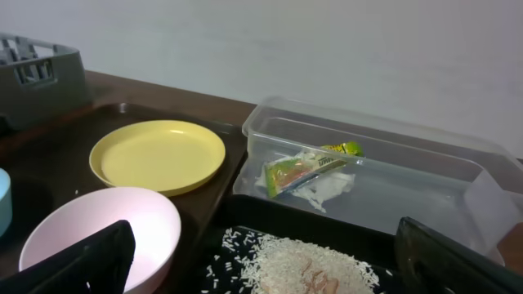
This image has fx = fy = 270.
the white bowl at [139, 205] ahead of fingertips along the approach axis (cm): 14.8
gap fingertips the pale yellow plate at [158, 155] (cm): 34.3
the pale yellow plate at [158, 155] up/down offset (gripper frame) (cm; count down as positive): 10.9
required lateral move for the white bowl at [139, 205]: left
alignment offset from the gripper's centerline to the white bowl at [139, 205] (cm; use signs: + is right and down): -12.3, 9.6
